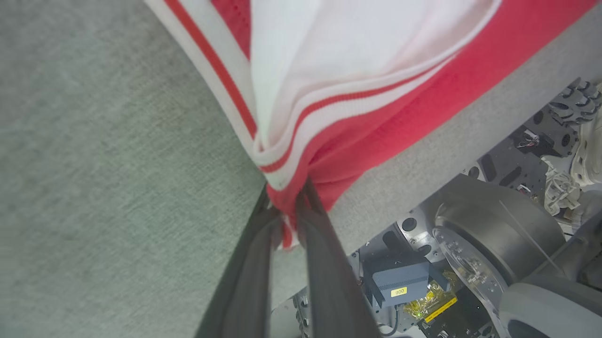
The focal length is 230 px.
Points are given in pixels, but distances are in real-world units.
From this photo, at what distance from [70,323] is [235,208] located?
0.100 meters

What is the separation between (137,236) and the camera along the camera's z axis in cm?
9.4

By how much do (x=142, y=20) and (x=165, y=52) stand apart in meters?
0.011

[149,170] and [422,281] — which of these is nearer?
[149,170]

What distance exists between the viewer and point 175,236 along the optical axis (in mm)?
98

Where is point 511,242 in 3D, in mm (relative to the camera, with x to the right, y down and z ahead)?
(280, 109, 295)

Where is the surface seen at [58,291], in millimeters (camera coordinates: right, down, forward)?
(-108, 58, 94)

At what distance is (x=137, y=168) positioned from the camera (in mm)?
84

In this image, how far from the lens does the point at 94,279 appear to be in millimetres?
96

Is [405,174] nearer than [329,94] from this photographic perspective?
No

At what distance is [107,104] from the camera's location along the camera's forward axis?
0.075 meters

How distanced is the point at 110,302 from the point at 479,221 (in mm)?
415

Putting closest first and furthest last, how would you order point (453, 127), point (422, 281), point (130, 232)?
point (130, 232)
point (453, 127)
point (422, 281)

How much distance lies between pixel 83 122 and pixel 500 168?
0.581 metres

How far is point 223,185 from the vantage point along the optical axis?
95mm

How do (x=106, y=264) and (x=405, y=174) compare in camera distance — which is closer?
(x=106, y=264)

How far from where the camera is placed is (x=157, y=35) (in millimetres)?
72

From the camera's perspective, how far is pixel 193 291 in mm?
111

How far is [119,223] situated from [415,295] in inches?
21.50

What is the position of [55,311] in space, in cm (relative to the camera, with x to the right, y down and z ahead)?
(-11.4, 6.9, 9.7)

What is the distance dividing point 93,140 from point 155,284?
7.0cm

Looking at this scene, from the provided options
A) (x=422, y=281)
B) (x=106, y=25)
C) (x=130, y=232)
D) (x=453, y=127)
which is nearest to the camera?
(x=106, y=25)

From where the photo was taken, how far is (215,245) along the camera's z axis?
0.345 ft
